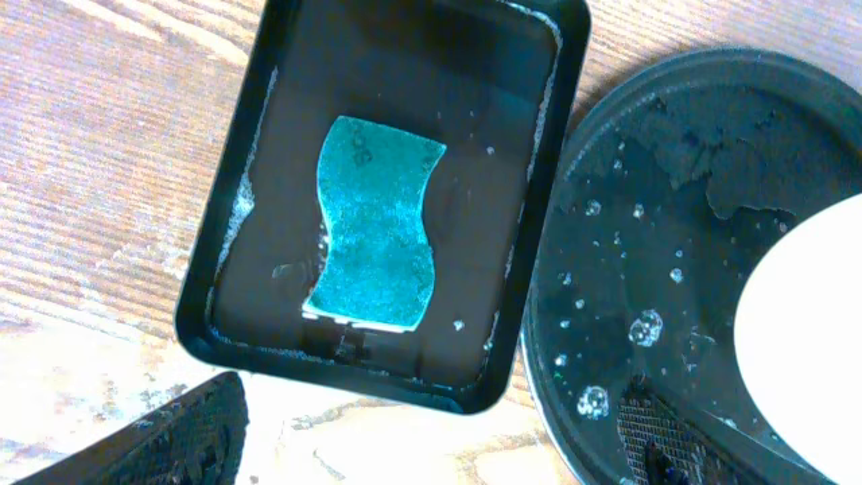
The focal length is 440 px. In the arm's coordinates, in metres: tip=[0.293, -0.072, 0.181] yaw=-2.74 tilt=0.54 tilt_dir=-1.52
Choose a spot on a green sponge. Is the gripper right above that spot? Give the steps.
Green sponge: at (372, 291)
Going straight down, the gripper lands at: (374, 310)
Gap right in the picture ≈ -0.002 m
Gap up in the picture ≈ 0.012 m
Picture right, in the arm's axes = (cos(yaw), sin(yaw)) = (cos(-2.74), sin(-2.74)) = (-0.920, -0.391)
Picture up, in the arm's axes = (-sin(yaw), cos(yaw)) = (0.391, -0.920)
Move = gap right · picture right + gap up · picture up = -0.002 · (-0.920, -0.391) + 0.012 · (0.391, -0.920) = (0.007, -0.010) m
New position = tip + move = (0.293, -0.072) + (0.007, -0.010) = (0.300, -0.082) m
Length of the move = √(0.007² + (-0.010)²) = 0.012 m
Lined up (within 0.02 m)? 0.012 < 0.02, so yes
